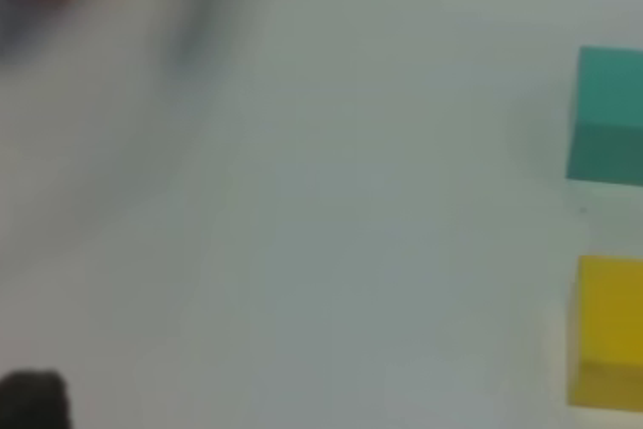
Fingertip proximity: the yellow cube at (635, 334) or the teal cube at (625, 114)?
The yellow cube
